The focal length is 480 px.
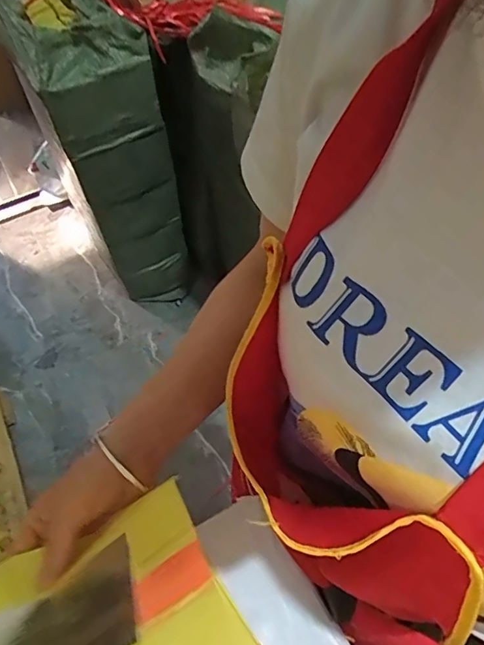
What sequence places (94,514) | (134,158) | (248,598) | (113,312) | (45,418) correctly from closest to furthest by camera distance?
(94,514), (248,598), (134,158), (45,418), (113,312)

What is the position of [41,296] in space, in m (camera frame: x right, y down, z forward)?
(-0.744, -0.095, 1.772)

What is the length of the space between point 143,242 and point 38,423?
2.094 ft

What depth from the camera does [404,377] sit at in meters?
0.188

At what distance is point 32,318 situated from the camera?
1692 millimetres

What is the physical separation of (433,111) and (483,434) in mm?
117

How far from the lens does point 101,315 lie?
1.697 m

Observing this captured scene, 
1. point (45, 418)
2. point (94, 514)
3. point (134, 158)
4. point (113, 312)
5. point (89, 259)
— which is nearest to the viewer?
point (94, 514)

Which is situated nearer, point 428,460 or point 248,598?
point 428,460

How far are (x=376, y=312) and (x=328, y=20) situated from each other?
0.130 meters

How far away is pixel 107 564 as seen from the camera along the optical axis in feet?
0.986

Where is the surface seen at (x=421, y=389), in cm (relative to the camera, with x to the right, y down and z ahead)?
(6.9, 2.6, 18.4)

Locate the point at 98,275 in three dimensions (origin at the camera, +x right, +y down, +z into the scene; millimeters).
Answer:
(-531, -171, 1764)

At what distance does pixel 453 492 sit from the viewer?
17.2cm

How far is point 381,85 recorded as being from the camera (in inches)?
7.19

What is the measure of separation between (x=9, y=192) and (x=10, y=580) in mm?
2174

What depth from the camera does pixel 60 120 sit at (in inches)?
40.54

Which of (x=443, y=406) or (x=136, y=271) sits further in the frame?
(x=136, y=271)

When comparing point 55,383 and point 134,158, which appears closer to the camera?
point 134,158

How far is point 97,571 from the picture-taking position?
0.996 feet

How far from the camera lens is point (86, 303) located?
1745 millimetres

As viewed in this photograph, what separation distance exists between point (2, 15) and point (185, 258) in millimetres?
797

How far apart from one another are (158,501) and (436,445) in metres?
0.224
